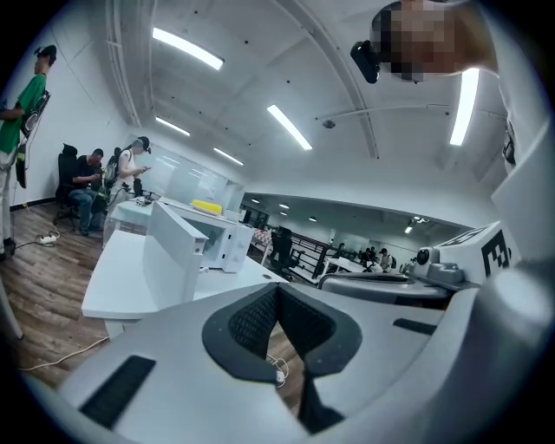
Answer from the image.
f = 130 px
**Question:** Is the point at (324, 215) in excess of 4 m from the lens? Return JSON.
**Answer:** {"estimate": true}

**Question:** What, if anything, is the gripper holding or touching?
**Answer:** The gripper does not appear to be holding or touching anything.

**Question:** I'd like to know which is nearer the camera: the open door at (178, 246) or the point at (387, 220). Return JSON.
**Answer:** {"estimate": "open door at (178, 246)"}

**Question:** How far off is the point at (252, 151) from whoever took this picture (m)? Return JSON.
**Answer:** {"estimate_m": 5.13}

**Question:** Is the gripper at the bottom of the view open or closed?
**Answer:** The gripper is open, with a gap visible between its two dark jaws.

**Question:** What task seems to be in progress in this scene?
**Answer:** Possibly handling a white box-like appliance, though unclear.

